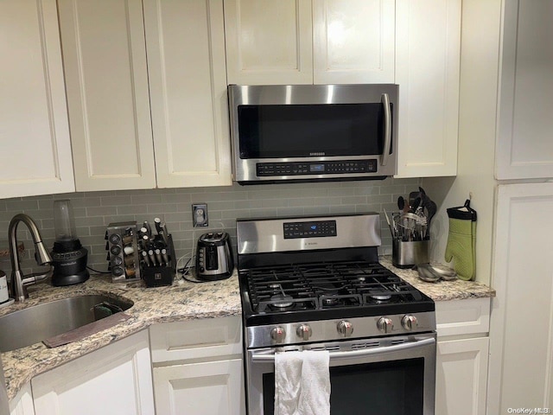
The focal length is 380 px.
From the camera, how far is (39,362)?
3.67 ft

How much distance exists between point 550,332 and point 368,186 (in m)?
1.06

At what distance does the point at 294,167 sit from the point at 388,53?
68cm

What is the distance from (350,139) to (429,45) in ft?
1.90

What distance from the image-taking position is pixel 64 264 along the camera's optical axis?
1.77 meters

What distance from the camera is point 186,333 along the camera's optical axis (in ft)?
4.79

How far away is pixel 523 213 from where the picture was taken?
159 centimetres

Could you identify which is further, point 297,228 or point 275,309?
point 297,228

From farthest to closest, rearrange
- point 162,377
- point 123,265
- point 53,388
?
1. point 123,265
2. point 162,377
3. point 53,388

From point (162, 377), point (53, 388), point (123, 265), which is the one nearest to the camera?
point (53, 388)

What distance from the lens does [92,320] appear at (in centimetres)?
172

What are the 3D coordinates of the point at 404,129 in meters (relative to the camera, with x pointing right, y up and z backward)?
(0.61, 0.37, -1.78)

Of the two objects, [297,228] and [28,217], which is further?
[297,228]

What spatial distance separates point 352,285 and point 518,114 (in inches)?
38.8

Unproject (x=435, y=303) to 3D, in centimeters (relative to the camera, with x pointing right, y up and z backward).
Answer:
(67, -40, -157)

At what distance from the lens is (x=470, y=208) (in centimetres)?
170

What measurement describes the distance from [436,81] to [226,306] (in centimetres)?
139

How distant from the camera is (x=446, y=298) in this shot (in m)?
1.56

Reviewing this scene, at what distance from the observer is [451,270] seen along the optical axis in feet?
5.83

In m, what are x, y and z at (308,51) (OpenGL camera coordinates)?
(0.14, 0.69, -1.67)

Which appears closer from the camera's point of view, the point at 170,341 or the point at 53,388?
the point at 53,388

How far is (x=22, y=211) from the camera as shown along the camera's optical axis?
1856 mm

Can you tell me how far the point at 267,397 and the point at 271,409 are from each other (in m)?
0.06
